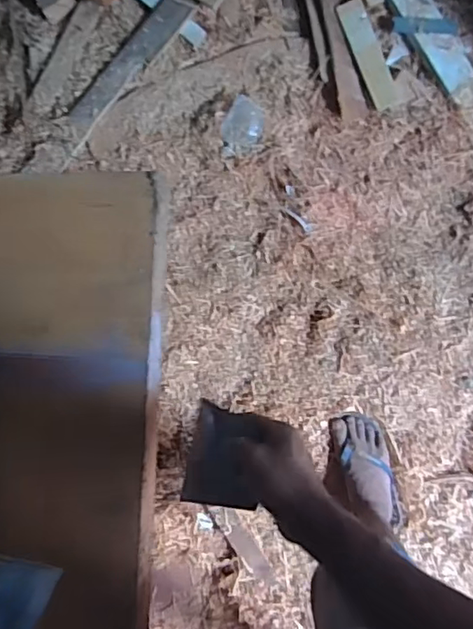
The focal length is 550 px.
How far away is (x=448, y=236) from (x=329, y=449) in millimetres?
557

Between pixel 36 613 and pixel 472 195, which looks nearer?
pixel 36 613

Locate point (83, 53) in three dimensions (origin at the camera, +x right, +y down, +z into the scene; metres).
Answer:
(-0.336, -0.574, 1.174)

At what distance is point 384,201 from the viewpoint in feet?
3.932

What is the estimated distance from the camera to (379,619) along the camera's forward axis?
428mm

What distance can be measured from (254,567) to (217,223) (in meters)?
0.783

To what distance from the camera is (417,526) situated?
126.1 cm

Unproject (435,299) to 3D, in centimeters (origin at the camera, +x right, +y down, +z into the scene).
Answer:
(45.0, -3.5, 123.0)

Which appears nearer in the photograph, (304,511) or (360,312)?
(304,511)

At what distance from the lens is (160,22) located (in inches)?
45.68

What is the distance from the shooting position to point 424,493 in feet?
4.119

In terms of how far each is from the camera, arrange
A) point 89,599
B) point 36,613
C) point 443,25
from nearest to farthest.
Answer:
point 36,613
point 89,599
point 443,25

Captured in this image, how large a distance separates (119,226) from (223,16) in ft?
2.646

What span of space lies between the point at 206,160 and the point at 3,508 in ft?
2.673

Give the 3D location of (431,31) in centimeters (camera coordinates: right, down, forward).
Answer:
(42.5, -61.8, 115.5)

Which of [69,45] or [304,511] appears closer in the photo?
[304,511]

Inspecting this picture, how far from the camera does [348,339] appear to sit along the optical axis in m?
1.221

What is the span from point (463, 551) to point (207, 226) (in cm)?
93.7

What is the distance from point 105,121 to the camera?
3.826 ft

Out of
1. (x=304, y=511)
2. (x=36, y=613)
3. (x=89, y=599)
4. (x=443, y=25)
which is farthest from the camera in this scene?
(x=443, y=25)

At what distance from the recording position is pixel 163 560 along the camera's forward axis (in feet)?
4.203

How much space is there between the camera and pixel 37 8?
1193 mm

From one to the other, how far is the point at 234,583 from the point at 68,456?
840mm
